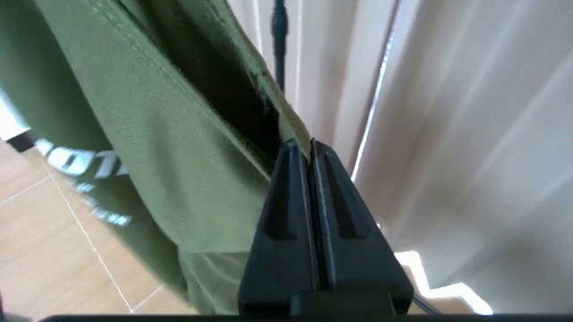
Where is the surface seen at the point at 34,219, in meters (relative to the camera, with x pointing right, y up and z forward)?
(-1.076, -0.246, 1.206)

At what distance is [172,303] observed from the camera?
100.4 centimetres

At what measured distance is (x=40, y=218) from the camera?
1210 millimetres

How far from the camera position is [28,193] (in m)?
1.279

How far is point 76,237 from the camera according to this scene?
1159 millimetres

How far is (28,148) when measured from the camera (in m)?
1.422

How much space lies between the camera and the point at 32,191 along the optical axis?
4.218 ft

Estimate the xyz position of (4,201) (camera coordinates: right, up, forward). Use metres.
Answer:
(-1.256, -0.176, 1.258)

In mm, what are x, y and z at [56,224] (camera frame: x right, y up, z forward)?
(-968, -266, 1193)

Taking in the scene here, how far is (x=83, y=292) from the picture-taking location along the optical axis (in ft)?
3.392

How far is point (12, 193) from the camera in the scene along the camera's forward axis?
1.279 m

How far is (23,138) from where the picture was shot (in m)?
1.408
